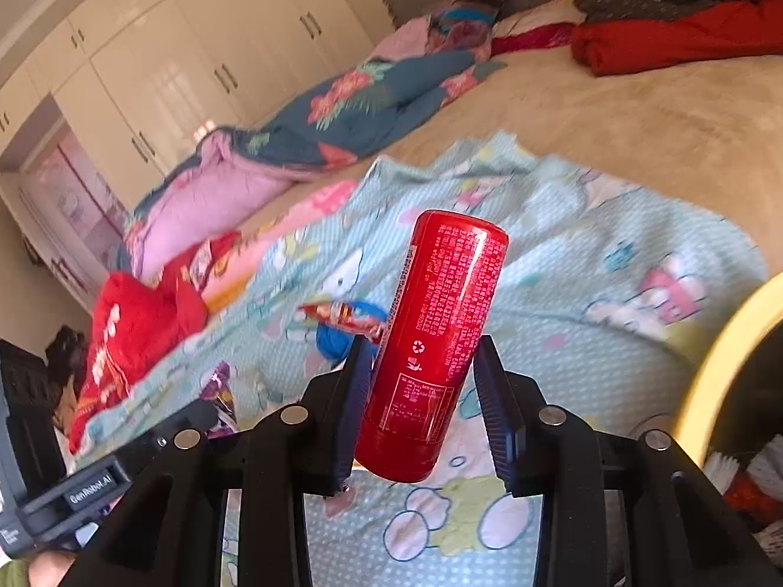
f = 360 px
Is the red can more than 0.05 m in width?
nope
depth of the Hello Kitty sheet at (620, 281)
0.226 m
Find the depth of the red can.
0.110 m
